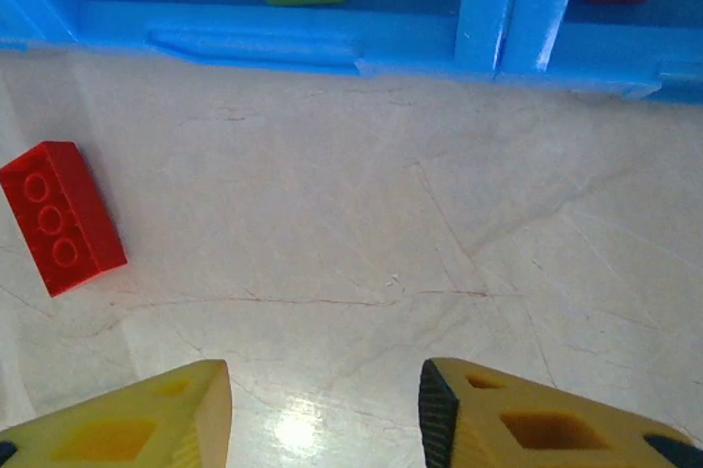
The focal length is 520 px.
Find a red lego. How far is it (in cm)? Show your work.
Position in the image: (68, 231)
Opposite edges: (31, 150), (90, 278)
Size in pixels = √((90 − 31)² + (278 − 150)²) = 141 px
True size ≈ 6.3 cm
Distance from the camera = focal length × true size / size in pixels = 520 × 6.3 / 141 = 23.2 cm
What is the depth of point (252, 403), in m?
0.235
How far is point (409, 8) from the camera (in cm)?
19.9
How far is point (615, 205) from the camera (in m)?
0.189
